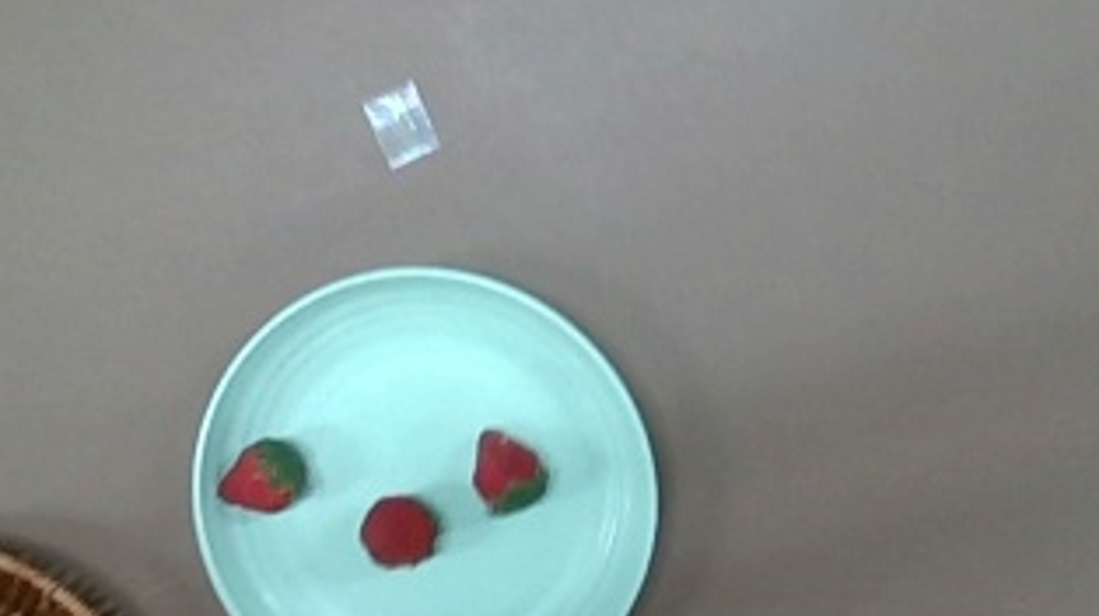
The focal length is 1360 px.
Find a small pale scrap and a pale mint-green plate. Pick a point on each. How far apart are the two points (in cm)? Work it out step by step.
Small pale scrap: at (397, 117), depth ≈ 57.6 cm
Pale mint-green plate: at (390, 365), depth ≈ 58.7 cm
Difference in the image plane ≈ 10.5 cm
Depth difference = 58.7 - 57.6 = 1.1 cm
Total distance = √(difference in the image plane² + depth difference²) = √(10.5² + 1.1²) = 10.6 cm
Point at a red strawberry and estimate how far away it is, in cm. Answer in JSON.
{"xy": [512, 477], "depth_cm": 56.4}
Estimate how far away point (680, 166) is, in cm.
56.8
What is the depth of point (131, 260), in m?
0.596
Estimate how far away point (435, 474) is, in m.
0.592
